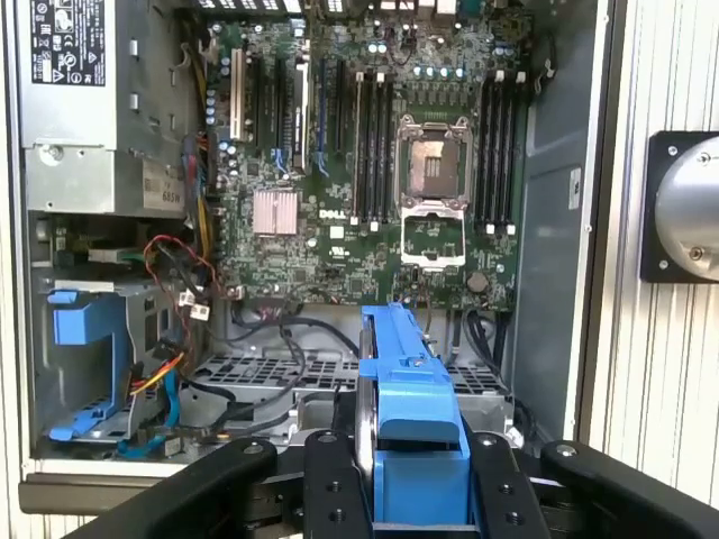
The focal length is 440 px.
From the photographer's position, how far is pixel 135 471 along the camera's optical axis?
0.323 meters

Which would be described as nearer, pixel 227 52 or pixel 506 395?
pixel 506 395

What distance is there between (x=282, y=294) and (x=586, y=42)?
0.344 m

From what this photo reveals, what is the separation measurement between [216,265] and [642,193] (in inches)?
18.03

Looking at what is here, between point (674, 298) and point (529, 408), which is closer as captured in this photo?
point (529, 408)

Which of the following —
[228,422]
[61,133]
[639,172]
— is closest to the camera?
[61,133]

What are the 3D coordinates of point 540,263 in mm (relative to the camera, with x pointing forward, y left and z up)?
(395, -161, 8)

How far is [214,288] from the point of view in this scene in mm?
441

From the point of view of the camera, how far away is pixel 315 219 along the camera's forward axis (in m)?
0.453

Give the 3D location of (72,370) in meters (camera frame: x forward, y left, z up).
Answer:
(0.369, 0.245, -0.083)

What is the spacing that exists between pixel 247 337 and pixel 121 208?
202mm

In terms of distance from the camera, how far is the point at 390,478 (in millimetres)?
92

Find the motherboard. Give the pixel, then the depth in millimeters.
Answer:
(372, 168), 446 millimeters

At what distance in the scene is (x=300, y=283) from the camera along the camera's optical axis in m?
0.460

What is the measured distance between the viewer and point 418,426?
0.304ft

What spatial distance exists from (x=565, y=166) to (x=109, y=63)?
0.348 meters

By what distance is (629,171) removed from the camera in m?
0.469

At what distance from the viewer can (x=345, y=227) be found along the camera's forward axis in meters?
0.454
